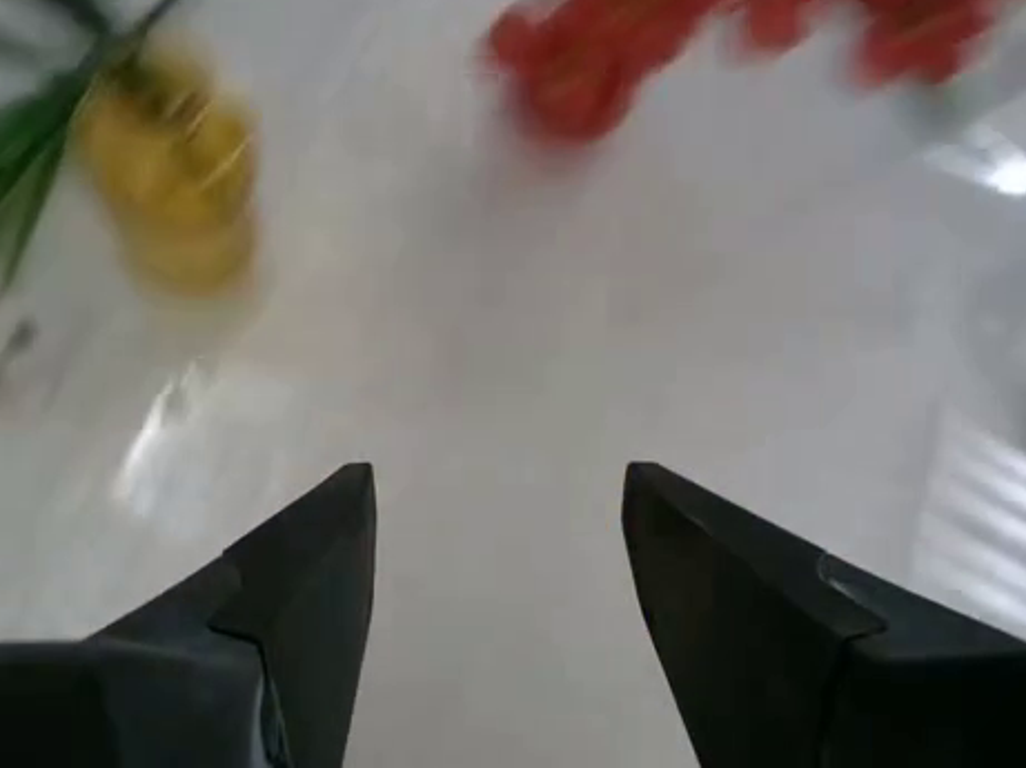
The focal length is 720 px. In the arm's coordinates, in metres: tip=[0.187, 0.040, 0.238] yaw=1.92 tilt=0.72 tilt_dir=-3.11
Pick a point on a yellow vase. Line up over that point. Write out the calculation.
Yellow vase: pixel (163, 132)
Going straight down, the gripper lands at: (323, 579)
Gap right in the picture ≈ -0.079 m
Gap up in the picture ≈ 0.155 m
Picture right, in the arm's axes = (cos(yaw), sin(yaw)) = (cos(1.92), sin(1.92)) = (-0.342, 0.940)
Picture up, in the arm's axes = (-sin(yaw), cos(yaw)) = (-0.940, -0.342)
Move = gap right × picture right + gap up × picture up = -0.079 × (-0.342, 0.940) + 0.155 × (-0.940, -0.342) = (-0.119, -0.127) m
Goal = tip + move = (0.187, 0.040) + (-0.119, -0.127) = (0.068, -0.087) m
Distance to move = √((-0.119)² + (-0.127)²) = 0.174 m
Lined up to begin with (within 0.02 m)? 0.174 ≥ 0.02, so no
